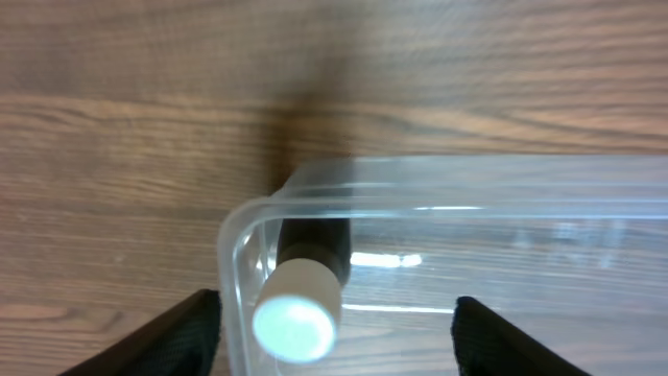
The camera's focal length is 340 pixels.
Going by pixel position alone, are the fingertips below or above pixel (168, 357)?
above
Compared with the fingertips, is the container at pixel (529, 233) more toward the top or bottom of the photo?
top
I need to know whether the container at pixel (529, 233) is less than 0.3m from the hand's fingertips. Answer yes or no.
yes
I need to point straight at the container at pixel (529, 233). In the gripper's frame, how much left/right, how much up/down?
right: 0.127m, then down: 0.051m
